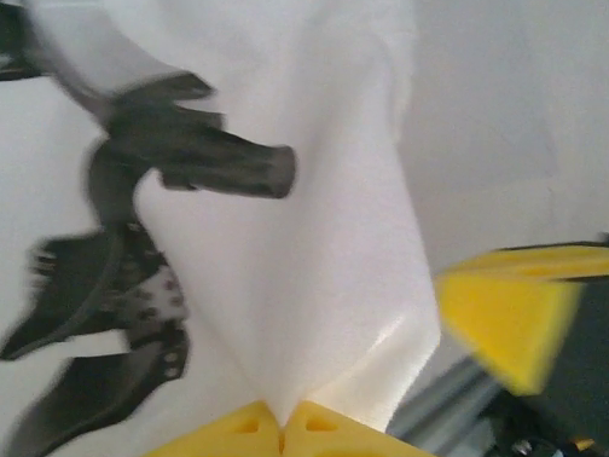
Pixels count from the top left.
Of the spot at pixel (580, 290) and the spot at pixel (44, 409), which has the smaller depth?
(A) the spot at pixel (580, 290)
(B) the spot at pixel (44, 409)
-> A
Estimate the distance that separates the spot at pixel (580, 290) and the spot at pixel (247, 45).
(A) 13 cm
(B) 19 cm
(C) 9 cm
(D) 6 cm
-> B
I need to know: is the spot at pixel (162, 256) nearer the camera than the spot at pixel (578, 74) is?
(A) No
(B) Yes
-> B
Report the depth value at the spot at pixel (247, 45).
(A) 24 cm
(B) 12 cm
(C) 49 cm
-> A
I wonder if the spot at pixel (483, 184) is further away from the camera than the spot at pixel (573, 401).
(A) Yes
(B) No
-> A
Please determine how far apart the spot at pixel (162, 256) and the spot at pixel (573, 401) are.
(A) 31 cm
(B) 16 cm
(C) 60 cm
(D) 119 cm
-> B
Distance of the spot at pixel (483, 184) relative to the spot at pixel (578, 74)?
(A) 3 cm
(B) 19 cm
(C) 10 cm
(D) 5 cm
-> B
